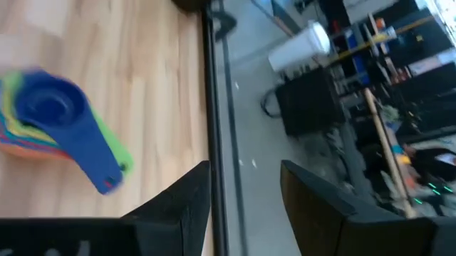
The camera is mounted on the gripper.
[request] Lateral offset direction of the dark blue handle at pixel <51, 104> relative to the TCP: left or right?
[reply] left
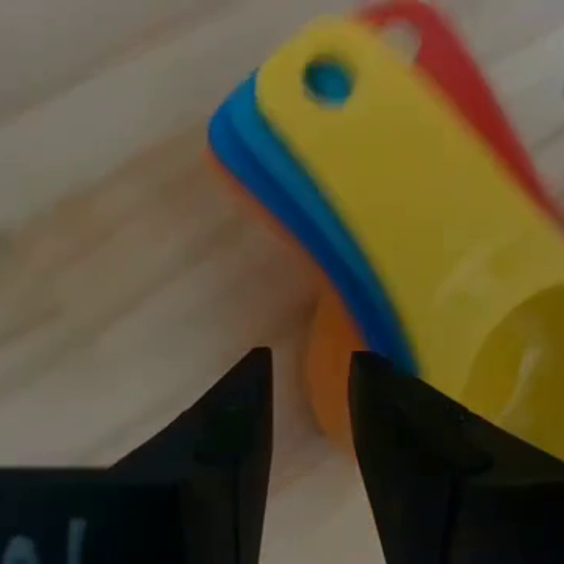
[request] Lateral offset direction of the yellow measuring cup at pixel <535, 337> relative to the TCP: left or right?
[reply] right
